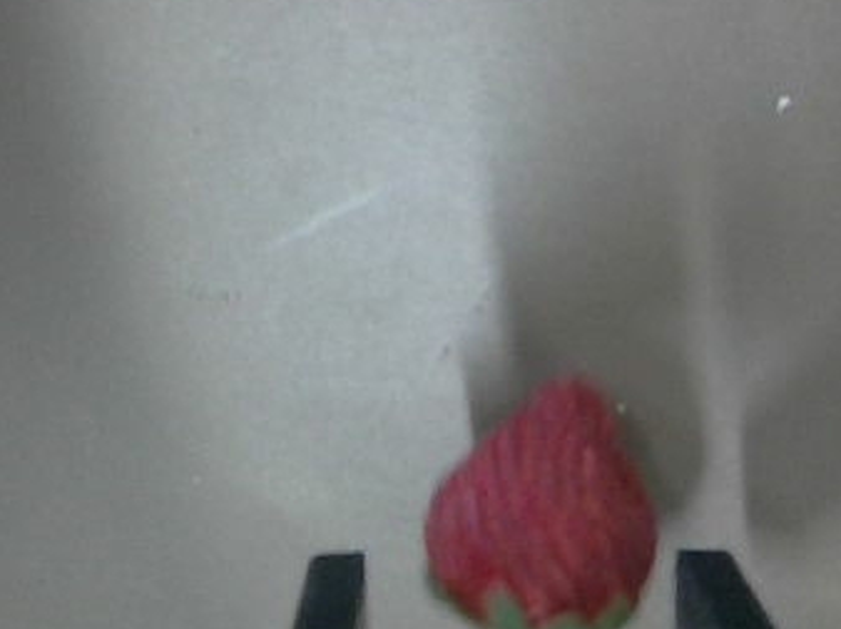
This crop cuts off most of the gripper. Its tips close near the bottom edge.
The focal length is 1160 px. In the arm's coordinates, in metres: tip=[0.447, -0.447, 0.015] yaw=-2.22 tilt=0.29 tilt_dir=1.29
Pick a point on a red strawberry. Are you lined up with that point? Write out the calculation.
Red strawberry: pixel (541, 523)
Spot straight below the gripper: (542, 559)
Gap right in the picture ≈ 0.004 m
Gap up in the picture ≈ 0.019 m
Picture right, in the arm's axes = (cos(yaw), sin(yaw)) = (cos(-2.22), sin(-2.22)) = (-0.605, -0.797)
Picture up, in the arm's axes = (-sin(yaw), cos(yaw)) = (0.797, -0.605)
Move = gap right × picture right + gap up × picture up = 0.004 × (-0.605, -0.797) + 0.019 × (0.797, -0.605) = (0.013, -0.015) m
New position = tip + move = (0.447, -0.447) + (0.013, -0.015) = (0.460, -0.462) m
Distance to move = √(0.013² + (-0.015)²) = 0.01985 m
Lined up (within 0.02 m)? 0.01985 < 0.02, so yes
